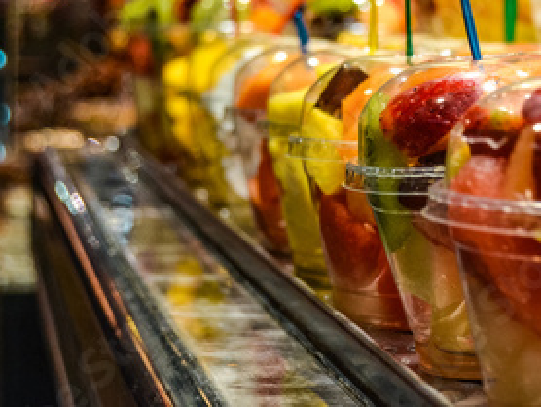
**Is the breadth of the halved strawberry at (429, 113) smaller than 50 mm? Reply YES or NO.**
YES

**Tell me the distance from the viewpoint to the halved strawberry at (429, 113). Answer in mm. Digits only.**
768

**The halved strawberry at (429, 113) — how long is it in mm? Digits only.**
46

